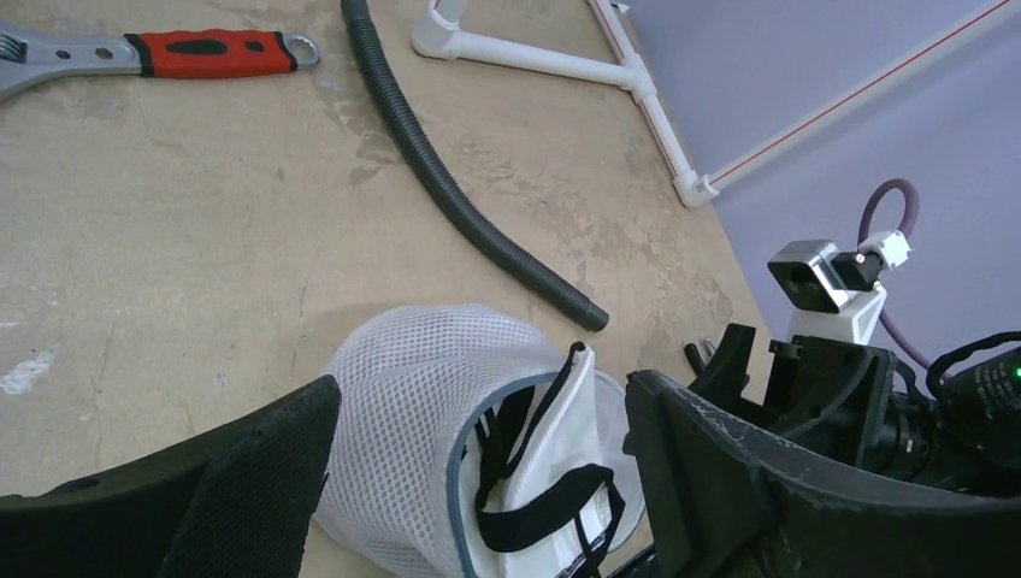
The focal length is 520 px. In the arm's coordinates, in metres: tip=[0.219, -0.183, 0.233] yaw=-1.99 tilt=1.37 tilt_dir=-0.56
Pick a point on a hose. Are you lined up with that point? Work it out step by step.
Hose: pixel (479, 231)
Spot straight below the gripper: (287, 480)
Gap right in the picture ≈ 0.112 m
Gap up in the picture ≈ 0.215 m
Picture right, in the arm's axes = (cos(yaw), sin(yaw)) = (cos(-1.99), sin(-1.99)) = (-0.407, -0.913)
Picture up, in the arm's axes = (-sin(yaw), cos(yaw)) = (0.913, -0.407)
Move = gap right × picture right + gap up × picture up = 0.112 × (-0.407, -0.913) + 0.215 × (0.913, -0.407) = (0.151, -0.190) m
New position = tip + move = (0.219, -0.183) + (0.151, -0.190) = (0.370, -0.373) m
Length of the move = √(0.151² + (-0.190)²) = 0.243 m
Lined up (within 0.02 m)? 0.243 ≥ 0.02, so no
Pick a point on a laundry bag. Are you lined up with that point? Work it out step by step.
Laundry bag: pixel (483, 487)
Spot straight below the gripper: (287, 480)
Gap right in the picture ≈ 0.067 m
Gap up in the picture ≈ -0.011 m
Picture right, in the arm's axes = (cos(yaw), sin(yaw)) = (cos(-1.99), sin(-1.99)) = (-0.407, -0.913)
Picture up, in the arm's axes = (-sin(yaw), cos(yaw)) = (0.913, -0.407)
Move = gap right × picture right + gap up × picture up = 0.067 × (-0.407, -0.913) + (-0.011) × (0.913, -0.407) = (-0.037, -0.057) m
New position = tip + move = (0.219, -0.183) + (-0.037, -0.057) = (0.182, -0.240) m
Length of the move = √((-0.037)² + (-0.057)²) = 0.068 m
Lined up (within 0.02 m)? 0.068 ≥ 0.02, so no
